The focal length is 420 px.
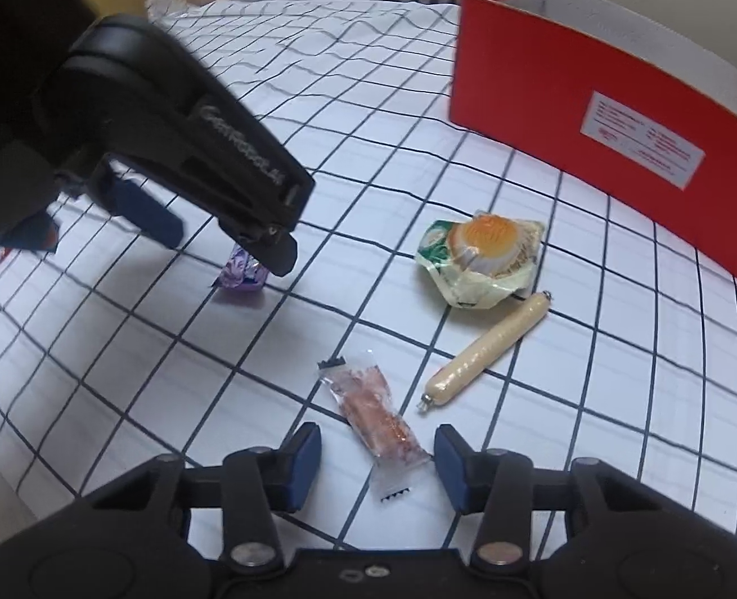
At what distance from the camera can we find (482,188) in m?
0.255

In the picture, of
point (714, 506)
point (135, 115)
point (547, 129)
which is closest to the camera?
point (135, 115)

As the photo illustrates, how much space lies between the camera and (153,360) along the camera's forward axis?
0.185m

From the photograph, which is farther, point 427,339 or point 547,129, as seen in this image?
point 547,129

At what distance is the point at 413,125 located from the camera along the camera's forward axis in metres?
0.299

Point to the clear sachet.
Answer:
(377, 417)

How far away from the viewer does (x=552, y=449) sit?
0.158 m

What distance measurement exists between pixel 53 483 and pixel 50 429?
29mm

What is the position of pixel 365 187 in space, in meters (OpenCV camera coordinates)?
(-0.002, -0.070, 0.255)

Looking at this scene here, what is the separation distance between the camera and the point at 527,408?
0.559 ft

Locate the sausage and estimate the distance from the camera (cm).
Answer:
(486, 350), 17.7 cm

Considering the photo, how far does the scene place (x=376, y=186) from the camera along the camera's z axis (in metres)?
0.255

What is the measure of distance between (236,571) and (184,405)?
0.138m

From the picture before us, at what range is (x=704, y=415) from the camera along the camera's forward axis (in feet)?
0.530

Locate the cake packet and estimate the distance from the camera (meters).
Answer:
(481, 257), 0.180 meters

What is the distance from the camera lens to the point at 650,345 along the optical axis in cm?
18.7

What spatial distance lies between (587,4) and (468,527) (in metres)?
0.462

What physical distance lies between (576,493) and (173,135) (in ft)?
0.418

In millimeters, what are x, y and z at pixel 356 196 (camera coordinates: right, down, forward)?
(-7, -63, 249)

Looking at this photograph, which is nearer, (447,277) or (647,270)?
(447,277)
